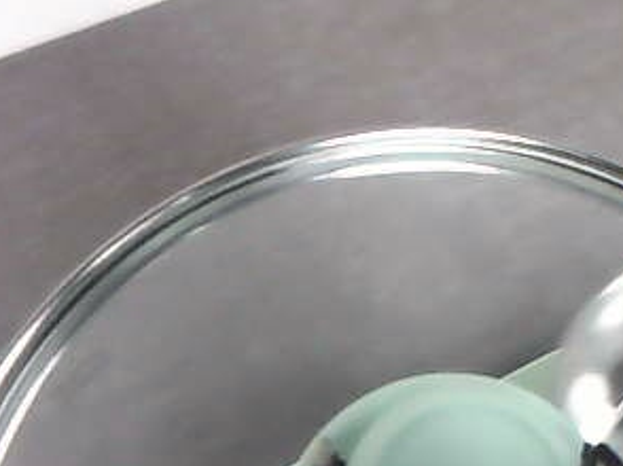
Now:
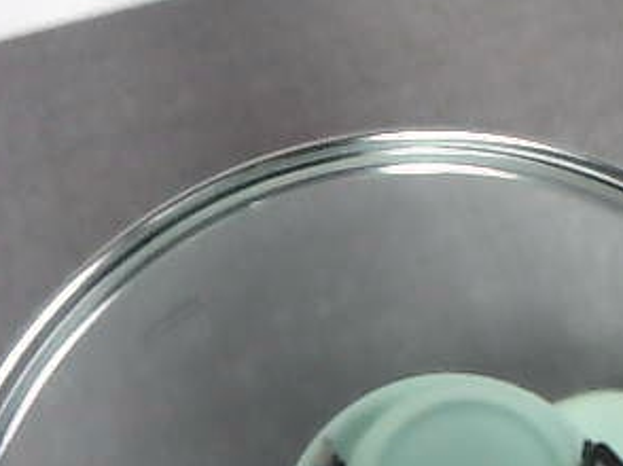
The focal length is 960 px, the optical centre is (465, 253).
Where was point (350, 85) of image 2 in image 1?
[108, 161]
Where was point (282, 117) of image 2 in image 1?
[37, 202]
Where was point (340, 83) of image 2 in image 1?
[97, 160]
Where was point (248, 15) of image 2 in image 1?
out of view
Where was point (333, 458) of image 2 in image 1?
on the gripper
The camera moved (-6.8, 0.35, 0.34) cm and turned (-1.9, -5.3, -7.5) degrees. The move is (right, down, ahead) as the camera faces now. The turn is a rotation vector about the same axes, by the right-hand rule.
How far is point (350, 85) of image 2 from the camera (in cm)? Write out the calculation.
Match in image 1: (108, 161)
Lens distortion: small
Corrected for the turn = (108, 161) rotated by (1.9, 5.3, 7.5) degrees = (221, 93)
Parallax in x = 221 - 350 = -129 px
Pixels from centre = 221 - 465 = -244 px
Depth = (focal length · move right - pixels from centre · move ahead) / parallax = (960 · (-6.8) - (-244) · 0.34) / (-129) = (-6528 - (-82.96)) / (-129) = -6445.04 / (-129) = 50.0 cm
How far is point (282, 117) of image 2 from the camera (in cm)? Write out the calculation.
Match in image 1: (37, 202)
Lens distortion: small
Corrected for the turn = (37, 202) rotated by (1.9, 5.3, 7.5) degrees = (150, 124)
Parallax in x = 150 - 282 = -132 px
Pixels from centre = 150 - 465 = -315 px
Depth = (focal length · move right - pixels from centre · move ahead) / parallax = (960 · (-6.8) - (-315) · 0.34) / (-132) = (-6528 - (-107.1)) / (-132) = -6420.9 / (-132) = 48.6 cm
